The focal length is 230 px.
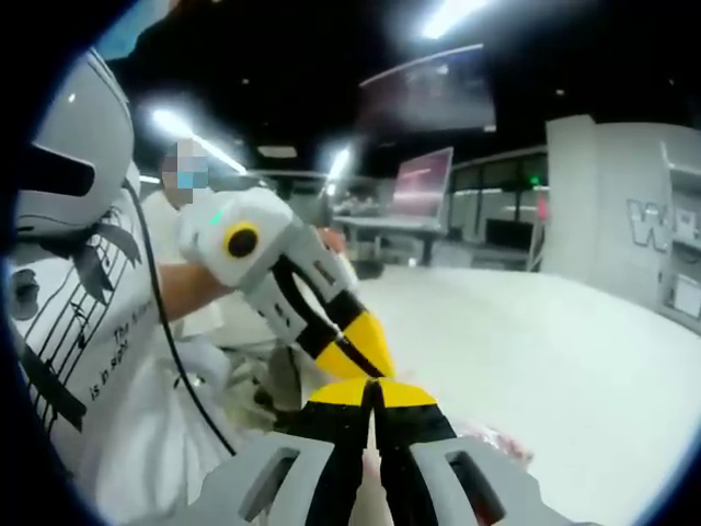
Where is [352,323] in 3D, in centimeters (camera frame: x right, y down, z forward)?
(-0.9, 3.4, 15.1)

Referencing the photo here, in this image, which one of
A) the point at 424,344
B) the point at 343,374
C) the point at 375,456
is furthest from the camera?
the point at 424,344

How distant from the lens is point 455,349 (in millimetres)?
234

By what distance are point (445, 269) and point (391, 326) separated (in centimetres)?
50.6

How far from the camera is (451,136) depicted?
0.578 metres

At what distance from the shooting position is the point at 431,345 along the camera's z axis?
24.0 cm

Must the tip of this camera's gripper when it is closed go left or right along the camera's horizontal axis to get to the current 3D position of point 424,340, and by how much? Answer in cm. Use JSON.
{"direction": "right", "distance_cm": 5.5}

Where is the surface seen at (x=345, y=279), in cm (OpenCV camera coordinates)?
(-1.4, 0.6, 15.9)

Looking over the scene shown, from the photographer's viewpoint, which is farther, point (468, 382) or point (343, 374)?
point (468, 382)

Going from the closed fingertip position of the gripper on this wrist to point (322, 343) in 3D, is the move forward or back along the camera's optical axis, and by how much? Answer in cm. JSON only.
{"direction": "forward", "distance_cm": 2.7}

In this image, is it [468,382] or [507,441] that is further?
[468,382]

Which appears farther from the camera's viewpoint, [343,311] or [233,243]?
[343,311]

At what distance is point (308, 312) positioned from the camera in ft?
0.554

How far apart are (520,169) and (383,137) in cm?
333.0

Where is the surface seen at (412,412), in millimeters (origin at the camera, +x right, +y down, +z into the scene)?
(17, 51, 72)

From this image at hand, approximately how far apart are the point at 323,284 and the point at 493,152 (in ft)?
14.093

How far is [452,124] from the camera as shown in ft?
1.805

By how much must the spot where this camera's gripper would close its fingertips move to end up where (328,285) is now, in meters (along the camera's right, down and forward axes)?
(-0.038, -0.046, 0.031)

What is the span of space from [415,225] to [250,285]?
0.529 m

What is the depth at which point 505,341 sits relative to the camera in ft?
0.818

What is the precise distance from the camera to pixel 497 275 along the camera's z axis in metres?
0.703

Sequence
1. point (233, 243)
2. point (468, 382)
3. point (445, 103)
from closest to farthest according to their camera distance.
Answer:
point (233, 243) → point (468, 382) → point (445, 103)

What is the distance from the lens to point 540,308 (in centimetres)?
38.4

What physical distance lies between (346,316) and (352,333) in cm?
1.2

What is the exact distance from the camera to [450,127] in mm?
559

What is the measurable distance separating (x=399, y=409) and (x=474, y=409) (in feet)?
0.359

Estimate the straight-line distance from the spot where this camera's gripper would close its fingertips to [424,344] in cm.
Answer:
12.7
